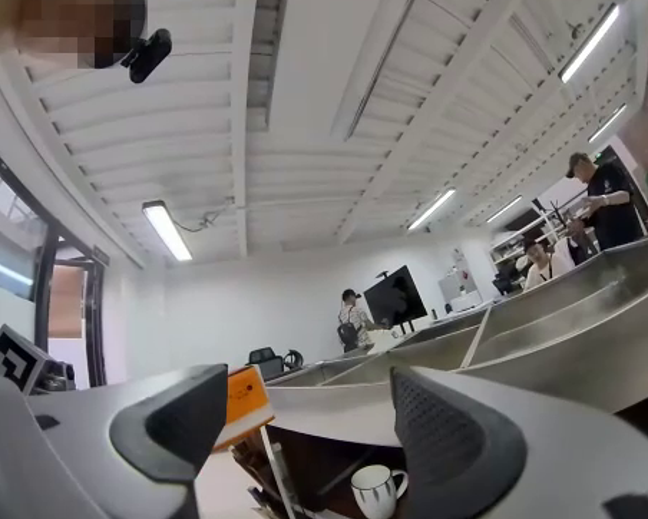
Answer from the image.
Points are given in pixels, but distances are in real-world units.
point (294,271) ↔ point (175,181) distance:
7.6 ft
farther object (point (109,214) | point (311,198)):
Point (311,198)
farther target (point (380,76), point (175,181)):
Point (175,181)
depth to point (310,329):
11.2 ft
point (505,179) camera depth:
12.3 ft
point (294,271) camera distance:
12.1 ft
